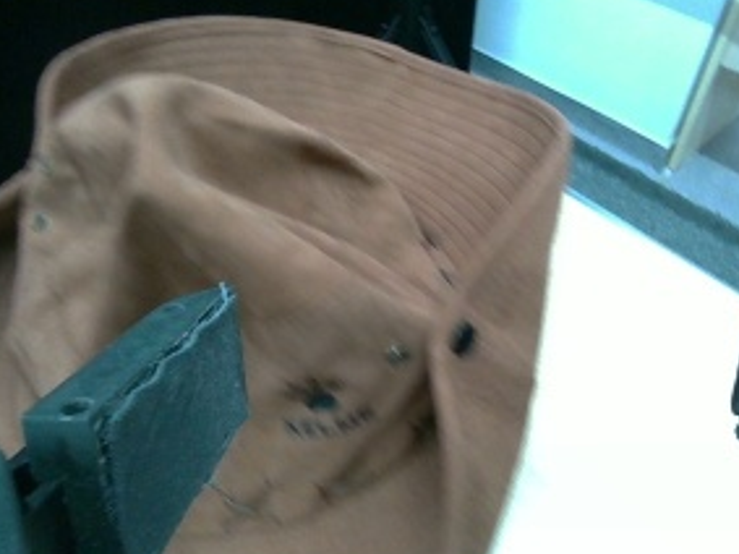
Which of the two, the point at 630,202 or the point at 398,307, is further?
the point at 630,202

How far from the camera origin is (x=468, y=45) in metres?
1.595

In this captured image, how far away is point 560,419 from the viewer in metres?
0.432

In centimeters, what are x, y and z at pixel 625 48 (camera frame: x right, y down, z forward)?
(66.8, -59.9, 140.7)

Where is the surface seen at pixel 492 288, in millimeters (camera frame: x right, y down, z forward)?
(46, 4, 208)

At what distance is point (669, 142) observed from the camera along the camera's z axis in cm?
145.7

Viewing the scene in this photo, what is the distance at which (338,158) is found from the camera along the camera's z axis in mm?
258

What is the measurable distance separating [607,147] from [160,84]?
5.242 feet

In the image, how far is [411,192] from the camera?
312 millimetres

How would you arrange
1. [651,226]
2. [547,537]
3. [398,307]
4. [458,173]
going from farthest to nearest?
[651,226] → [547,537] → [458,173] → [398,307]

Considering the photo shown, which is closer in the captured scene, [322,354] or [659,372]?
[322,354]

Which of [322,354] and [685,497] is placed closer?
[322,354]

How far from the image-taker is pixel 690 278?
51.3 cm

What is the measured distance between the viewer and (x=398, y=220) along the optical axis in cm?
27.4

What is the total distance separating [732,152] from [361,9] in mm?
1140

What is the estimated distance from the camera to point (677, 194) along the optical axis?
1.431 m

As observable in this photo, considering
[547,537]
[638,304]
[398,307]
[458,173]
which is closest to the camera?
[398,307]

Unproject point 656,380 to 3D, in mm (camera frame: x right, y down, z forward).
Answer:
(239, 86, 447)

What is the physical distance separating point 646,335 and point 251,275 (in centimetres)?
40.7

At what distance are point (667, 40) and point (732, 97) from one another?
36.2cm

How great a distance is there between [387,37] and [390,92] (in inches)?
54.99

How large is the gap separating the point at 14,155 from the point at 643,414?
4.422 ft

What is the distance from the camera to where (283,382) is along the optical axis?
0.199 metres
